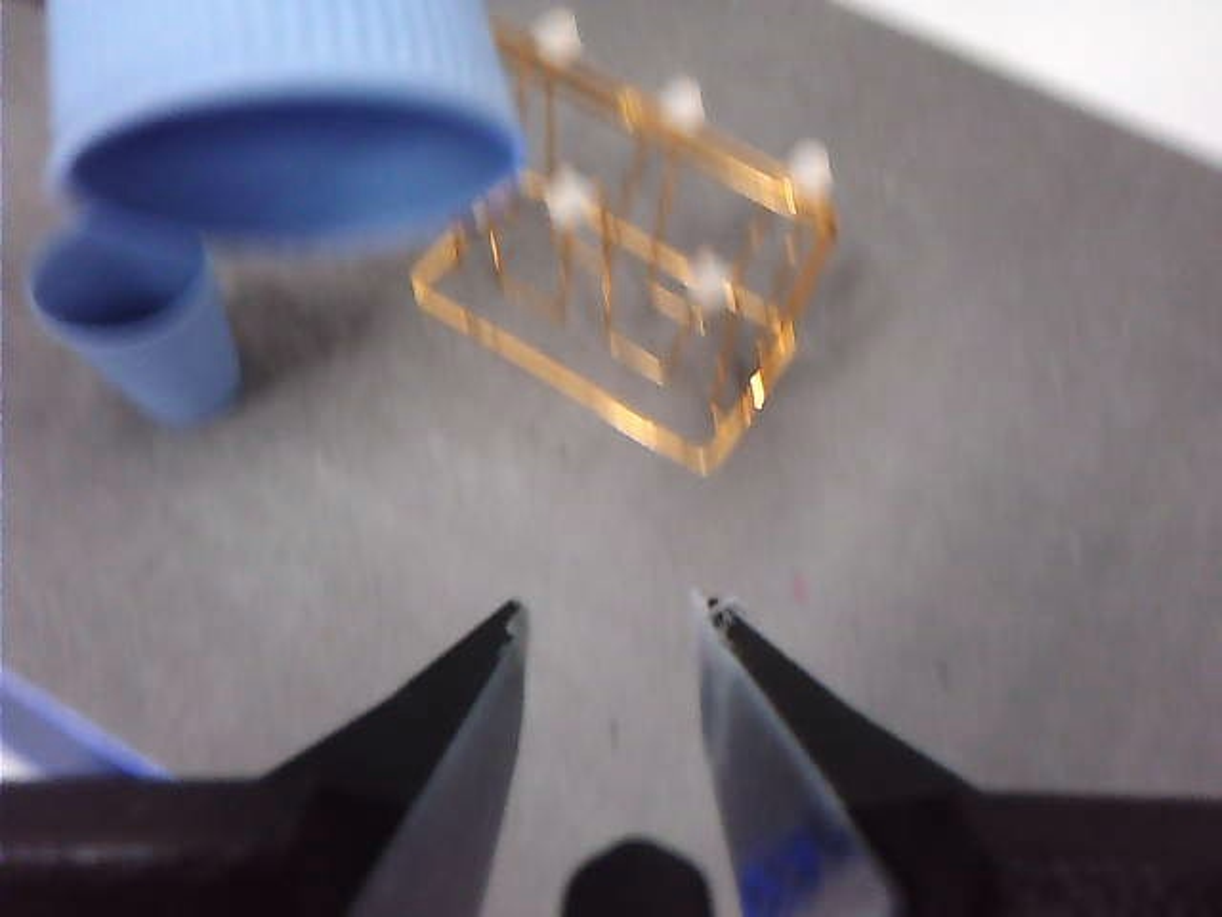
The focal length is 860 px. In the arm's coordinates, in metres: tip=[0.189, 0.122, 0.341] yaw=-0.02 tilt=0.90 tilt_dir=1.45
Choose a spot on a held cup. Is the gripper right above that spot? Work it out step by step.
Held cup: pixel (289, 115)
Spot straight below the gripper: (534, 844)
Error right in the image ≈ -0.093 m
Error up in the image ≈ 0.169 m
Image right, in the arm's axes = (cos(yaw), sin(yaw)) = (cos(-0.02), sin(-0.02)) = (1.000, -0.020)
Image up, in the arm's axes = (-sin(yaw), cos(yaw)) = (0.020, 1.000)
Move = error right * image right + error up * image up = -0.093 * (1.000, -0.020) + 0.169 * (0.020, 1.000) = (-0.090, 0.171) m
Goal = tip + move = (0.189, 0.122) + (-0.090, 0.171) = (0.099, 0.293) m
Distance to move = sqrt((-0.090)^2 + 0.171^2) = 0.193 m
Lined up (within 0.02 m)? 0.193 >= 0.02, so no
